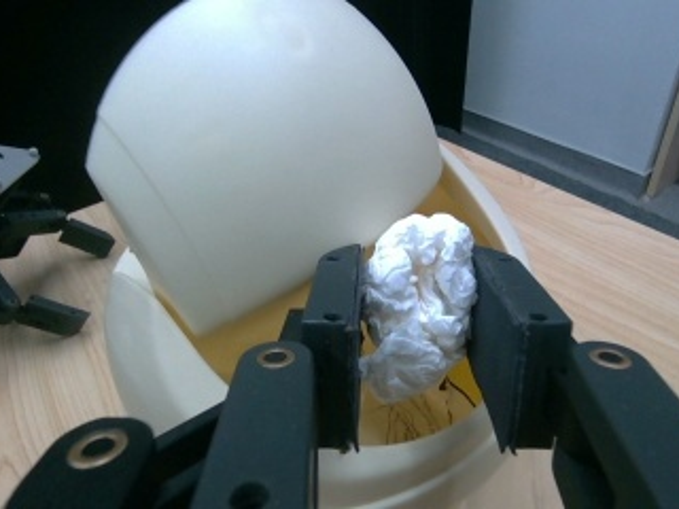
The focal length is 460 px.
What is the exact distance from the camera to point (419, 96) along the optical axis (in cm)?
12.6

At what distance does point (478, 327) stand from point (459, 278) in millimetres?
10

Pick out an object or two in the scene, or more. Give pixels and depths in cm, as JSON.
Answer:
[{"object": "crumpled white paper wad", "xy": [416, 302], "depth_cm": 9.2}]

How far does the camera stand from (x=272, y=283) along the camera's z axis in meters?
0.10

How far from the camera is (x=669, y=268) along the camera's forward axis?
0.33 metres

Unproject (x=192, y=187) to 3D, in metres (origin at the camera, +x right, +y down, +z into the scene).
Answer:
(-0.029, -0.013, 0.093)

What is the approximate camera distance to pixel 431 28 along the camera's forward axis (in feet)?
4.15

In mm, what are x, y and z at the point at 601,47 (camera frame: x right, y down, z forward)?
(786, -622, 1320)

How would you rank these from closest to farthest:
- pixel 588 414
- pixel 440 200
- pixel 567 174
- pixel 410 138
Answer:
pixel 588 414
pixel 410 138
pixel 440 200
pixel 567 174

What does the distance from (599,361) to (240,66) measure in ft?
0.28

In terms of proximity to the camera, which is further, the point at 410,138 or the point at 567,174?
the point at 567,174

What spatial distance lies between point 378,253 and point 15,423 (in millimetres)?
318

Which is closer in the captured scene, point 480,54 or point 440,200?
point 440,200

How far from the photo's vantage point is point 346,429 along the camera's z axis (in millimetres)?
78

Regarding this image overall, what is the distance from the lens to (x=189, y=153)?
93mm

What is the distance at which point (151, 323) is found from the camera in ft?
0.34

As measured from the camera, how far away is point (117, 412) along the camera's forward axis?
300 millimetres
